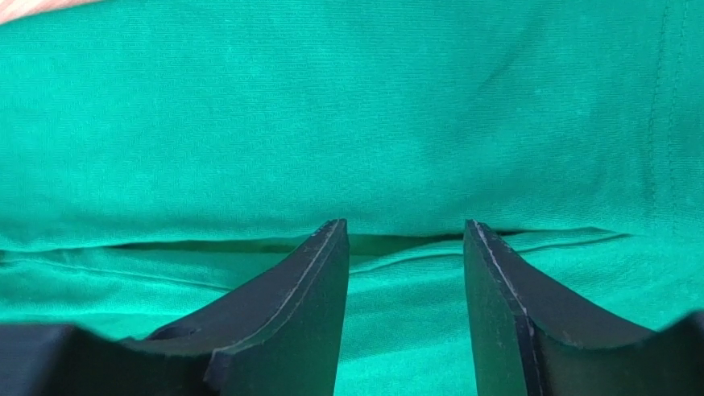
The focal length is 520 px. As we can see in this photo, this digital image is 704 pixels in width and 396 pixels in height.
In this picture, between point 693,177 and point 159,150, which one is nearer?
point 693,177

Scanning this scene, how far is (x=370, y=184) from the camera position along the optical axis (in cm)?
21.2

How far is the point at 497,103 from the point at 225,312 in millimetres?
137

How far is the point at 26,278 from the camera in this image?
272 mm

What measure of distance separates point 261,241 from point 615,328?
18.2cm

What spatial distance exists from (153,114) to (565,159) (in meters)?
0.172

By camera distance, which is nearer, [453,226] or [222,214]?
[453,226]

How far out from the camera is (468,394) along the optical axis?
0.222 m

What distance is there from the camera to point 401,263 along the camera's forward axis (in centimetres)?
21.1

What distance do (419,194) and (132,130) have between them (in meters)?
0.129

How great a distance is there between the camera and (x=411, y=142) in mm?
203

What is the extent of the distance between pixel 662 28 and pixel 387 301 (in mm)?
145

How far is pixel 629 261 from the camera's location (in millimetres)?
184

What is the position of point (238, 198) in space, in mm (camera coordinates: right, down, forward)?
(-49, 0, 232)

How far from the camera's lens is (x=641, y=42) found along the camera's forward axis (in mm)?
165

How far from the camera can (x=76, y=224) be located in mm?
256

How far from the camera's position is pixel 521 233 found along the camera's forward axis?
0.195 metres

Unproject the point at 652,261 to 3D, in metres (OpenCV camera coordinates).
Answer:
(0.111, 0.023, 0.181)

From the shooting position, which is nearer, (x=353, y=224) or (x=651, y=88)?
(x=651, y=88)

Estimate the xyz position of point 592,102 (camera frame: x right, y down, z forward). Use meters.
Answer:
(0.086, -0.034, 0.176)

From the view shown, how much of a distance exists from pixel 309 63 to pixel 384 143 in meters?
0.044

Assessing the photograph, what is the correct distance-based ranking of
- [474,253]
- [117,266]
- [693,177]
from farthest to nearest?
1. [117,266]
2. [693,177]
3. [474,253]

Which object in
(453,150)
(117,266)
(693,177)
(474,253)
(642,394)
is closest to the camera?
(642,394)
